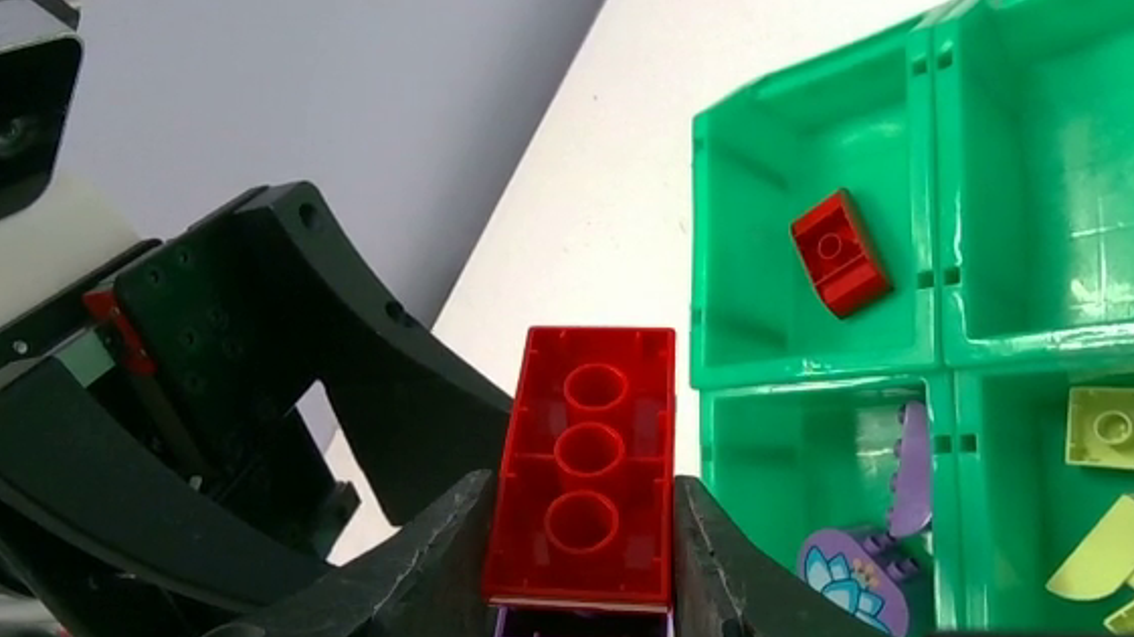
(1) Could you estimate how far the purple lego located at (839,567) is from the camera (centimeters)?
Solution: Looks like 37.4 centimeters.
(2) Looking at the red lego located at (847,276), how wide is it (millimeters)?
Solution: About 34 millimeters, judging by the image.
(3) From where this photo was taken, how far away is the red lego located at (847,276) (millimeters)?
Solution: I'd say 394 millimeters.
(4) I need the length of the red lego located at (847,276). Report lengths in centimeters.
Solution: It's about 5.5 centimeters long.
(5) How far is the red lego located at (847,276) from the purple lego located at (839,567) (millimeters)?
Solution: Estimated: 142 millimeters.
